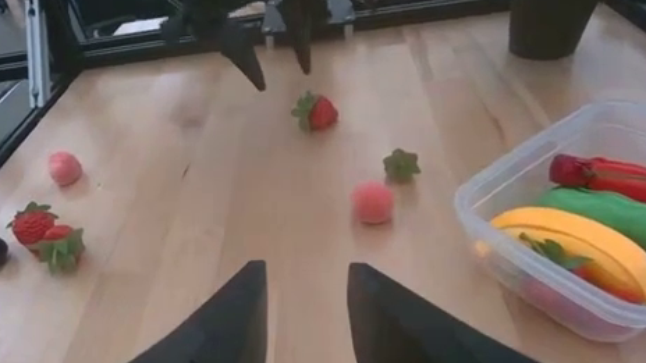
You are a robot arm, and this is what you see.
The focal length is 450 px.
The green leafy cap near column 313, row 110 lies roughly 36 cm from the fingertips.
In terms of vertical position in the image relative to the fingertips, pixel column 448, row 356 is further down.
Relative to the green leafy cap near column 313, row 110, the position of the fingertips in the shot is lower.
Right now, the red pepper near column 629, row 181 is 29 cm from the gripper tips.
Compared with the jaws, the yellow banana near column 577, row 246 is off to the right.
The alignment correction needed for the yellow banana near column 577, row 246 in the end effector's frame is 17 cm to the right and 5 cm down.
